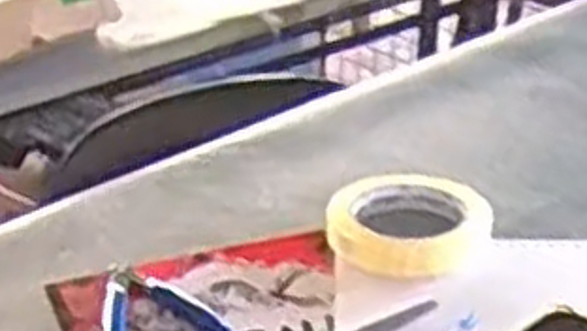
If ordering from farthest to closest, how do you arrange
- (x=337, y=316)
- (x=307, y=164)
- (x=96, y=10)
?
(x=96, y=10) > (x=307, y=164) > (x=337, y=316)

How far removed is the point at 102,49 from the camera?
64.55 inches

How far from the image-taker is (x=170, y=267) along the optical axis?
895 mm

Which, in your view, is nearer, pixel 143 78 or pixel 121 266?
pixel 121 266

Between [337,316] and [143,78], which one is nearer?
[337,316]

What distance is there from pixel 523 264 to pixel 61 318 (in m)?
0.303

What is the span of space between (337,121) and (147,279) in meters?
0.286

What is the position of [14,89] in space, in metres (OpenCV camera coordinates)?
(-0.339, -0.093, 1.588)

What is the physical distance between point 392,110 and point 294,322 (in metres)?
0.334

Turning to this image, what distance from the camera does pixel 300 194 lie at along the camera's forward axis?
0.990 metres

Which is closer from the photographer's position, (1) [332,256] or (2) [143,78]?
(1) [332,256]

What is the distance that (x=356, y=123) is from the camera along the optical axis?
1099 millimetres

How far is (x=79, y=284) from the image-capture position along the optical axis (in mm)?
875

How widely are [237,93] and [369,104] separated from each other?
1.071 ft

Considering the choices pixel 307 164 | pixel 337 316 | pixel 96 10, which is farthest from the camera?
pixel 96 10

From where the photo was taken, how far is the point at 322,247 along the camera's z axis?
3.028 ft

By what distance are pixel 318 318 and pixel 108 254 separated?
15.9cm

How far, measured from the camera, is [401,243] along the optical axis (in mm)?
904

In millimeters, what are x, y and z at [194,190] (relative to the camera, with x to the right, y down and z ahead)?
(-74, 19, 993)

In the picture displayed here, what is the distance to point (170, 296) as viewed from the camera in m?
0.855

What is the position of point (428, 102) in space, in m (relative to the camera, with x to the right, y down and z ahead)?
(0.113, -0.053, 1.141)

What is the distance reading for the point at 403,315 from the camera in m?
0.839

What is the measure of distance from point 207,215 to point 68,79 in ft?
2.415
